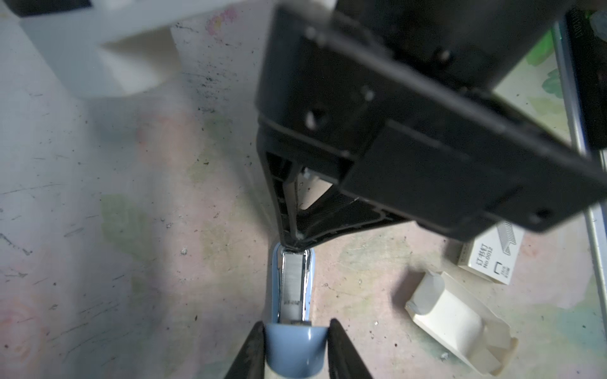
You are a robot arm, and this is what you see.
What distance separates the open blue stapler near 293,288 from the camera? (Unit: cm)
Approximately 13.8 centimetres.
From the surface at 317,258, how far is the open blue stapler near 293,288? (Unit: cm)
Somewhere around 2.5 centimetres.
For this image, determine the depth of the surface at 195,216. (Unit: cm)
Looks like 14.8 centimetres.
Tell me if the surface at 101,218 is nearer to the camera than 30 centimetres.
Yes
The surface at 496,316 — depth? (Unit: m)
Roughly 0.150 metres.
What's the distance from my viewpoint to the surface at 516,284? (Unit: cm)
15.2 centimetres.
